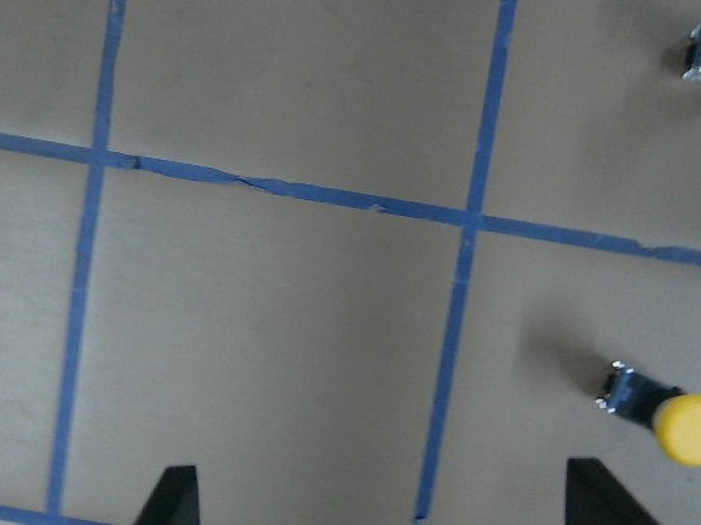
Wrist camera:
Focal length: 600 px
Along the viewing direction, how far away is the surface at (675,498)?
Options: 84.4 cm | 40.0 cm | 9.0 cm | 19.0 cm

40.0 cm

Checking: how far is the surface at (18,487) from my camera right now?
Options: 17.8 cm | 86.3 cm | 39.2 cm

39.2 cm

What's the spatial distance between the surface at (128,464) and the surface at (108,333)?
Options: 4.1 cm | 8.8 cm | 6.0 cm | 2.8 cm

8.8 cm

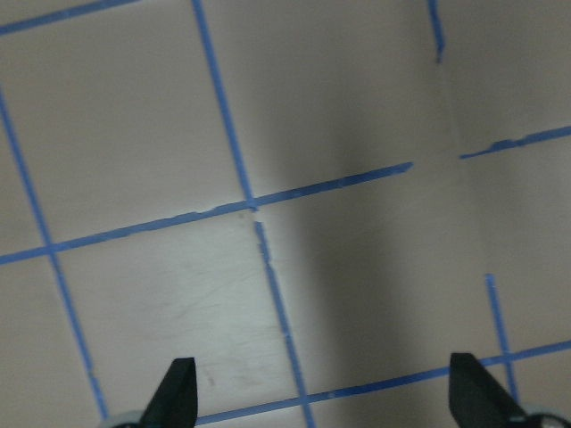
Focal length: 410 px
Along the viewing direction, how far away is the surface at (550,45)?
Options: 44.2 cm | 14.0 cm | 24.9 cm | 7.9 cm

44.2 cm

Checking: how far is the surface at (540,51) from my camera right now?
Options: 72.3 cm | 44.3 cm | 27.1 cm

44.3 cm

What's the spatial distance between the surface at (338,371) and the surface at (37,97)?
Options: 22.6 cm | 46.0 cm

46.0 cm

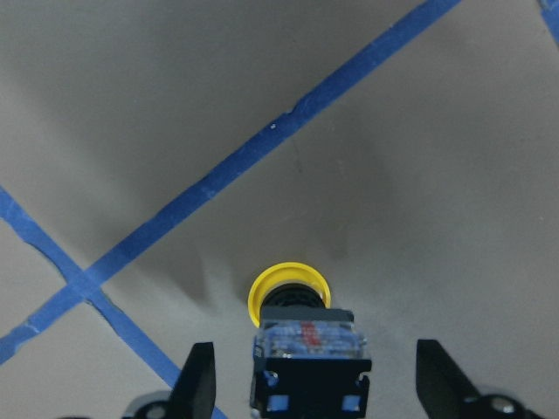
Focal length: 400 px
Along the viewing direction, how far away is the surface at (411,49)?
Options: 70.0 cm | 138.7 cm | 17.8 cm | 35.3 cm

17.8 cm

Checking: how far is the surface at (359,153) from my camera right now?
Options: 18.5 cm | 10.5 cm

18.5 cm

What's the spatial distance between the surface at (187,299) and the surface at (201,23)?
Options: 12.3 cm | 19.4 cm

12.3 cm

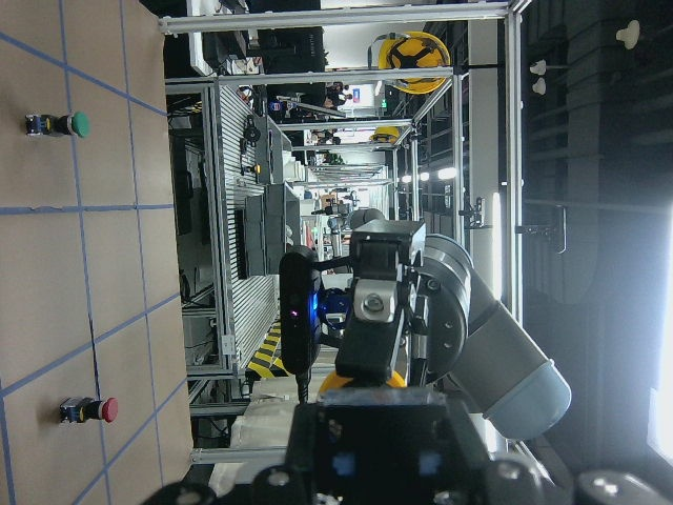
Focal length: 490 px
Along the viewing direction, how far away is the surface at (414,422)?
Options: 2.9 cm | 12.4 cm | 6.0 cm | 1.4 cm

12.4 cm

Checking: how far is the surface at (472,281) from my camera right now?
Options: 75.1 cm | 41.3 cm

41.3 cm

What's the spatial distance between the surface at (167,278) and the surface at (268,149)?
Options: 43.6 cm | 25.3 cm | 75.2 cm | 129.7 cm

129.7 cm

